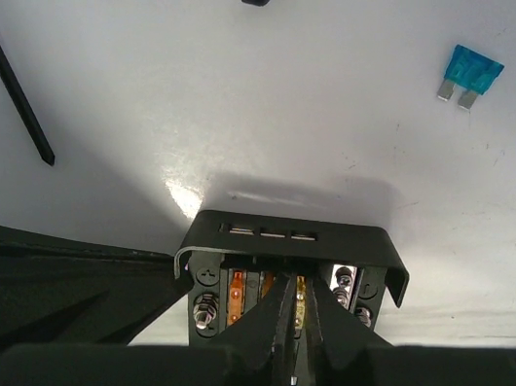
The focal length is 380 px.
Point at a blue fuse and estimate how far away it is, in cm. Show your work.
Location: (474, 72)
Opposite edges: (446, 70), (487, 89)
Span in pixels = √((487 − 446)² + (89 − 70)²) = 45 px
Real span ≈ 1.7 cm
Distance from the camera = focal length × real span ÷ span in pixels = 380 × 1.7 ÷ 45 = 14.4 cm
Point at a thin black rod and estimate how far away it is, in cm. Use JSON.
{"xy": [30, 123], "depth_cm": 13.5}
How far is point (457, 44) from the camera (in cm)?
13.4
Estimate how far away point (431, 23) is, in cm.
13.0
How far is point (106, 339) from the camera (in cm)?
13.6
